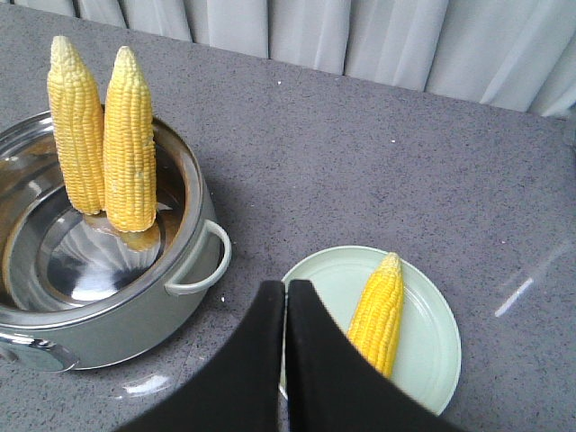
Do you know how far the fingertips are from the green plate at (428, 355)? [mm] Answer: around 367 millimeters
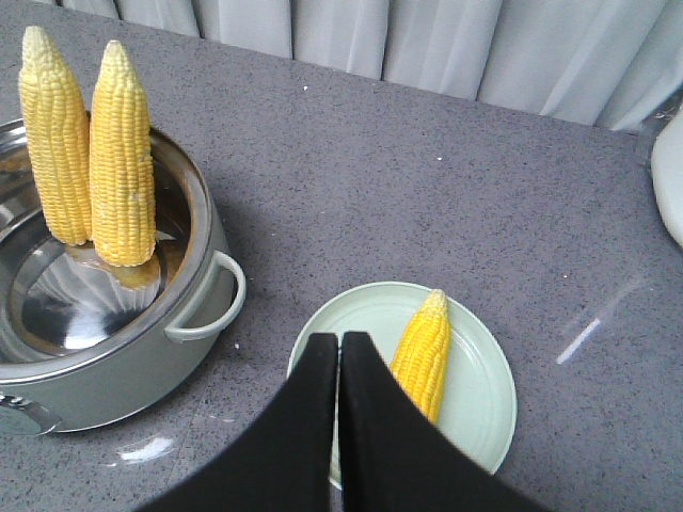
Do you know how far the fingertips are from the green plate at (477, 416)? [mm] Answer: around 361 millimeters
